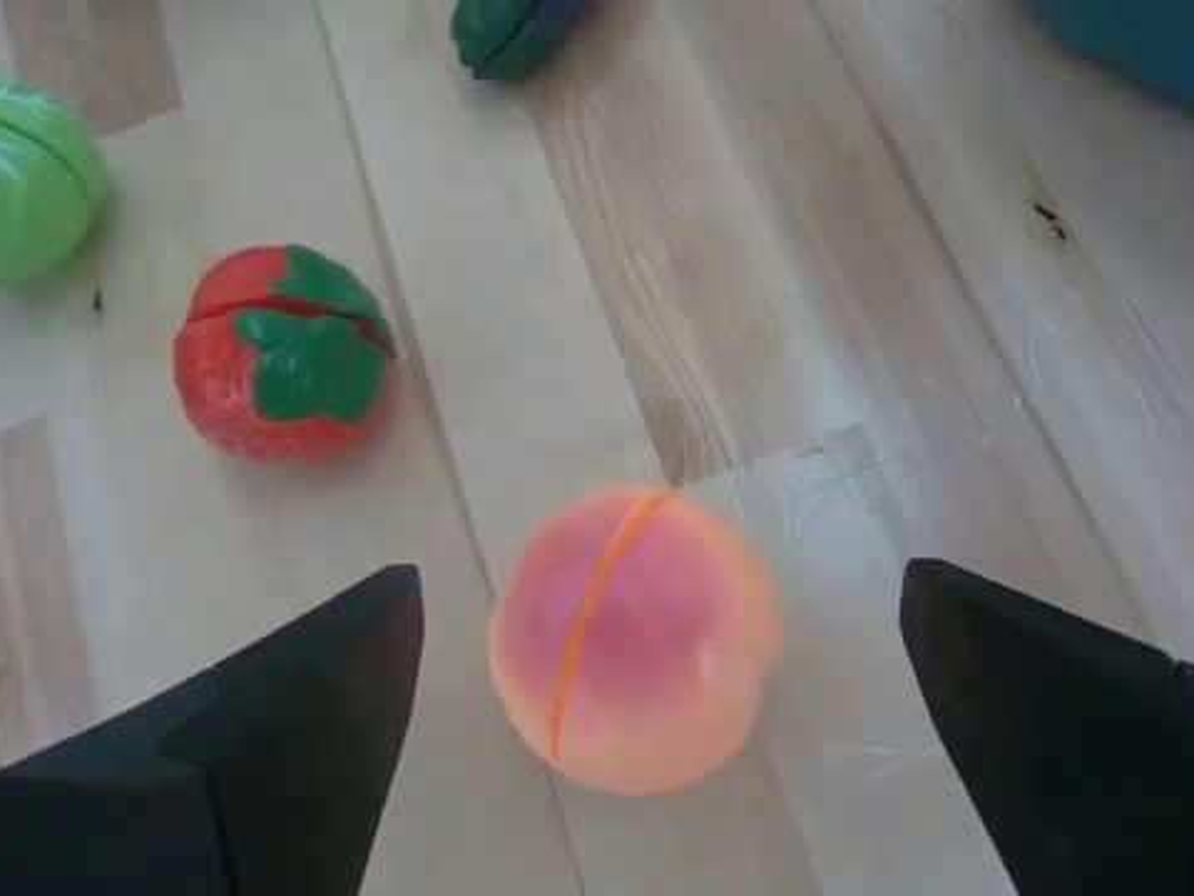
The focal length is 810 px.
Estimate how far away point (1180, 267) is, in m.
0.177
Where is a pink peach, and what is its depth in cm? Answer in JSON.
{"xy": [635, 638], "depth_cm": 12.7}
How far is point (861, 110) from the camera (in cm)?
19.5
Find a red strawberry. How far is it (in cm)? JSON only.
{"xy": [282, 354], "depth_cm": 15.4}
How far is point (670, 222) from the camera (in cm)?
19.4
